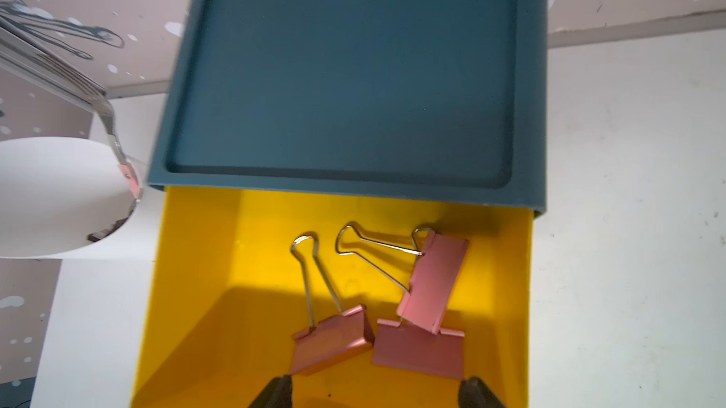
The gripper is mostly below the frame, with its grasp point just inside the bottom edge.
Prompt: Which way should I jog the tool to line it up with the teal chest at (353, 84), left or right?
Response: left

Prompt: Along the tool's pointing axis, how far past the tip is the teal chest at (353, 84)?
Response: about 81 millimetres

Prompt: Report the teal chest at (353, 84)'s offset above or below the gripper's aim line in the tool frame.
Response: 87 millimetres up

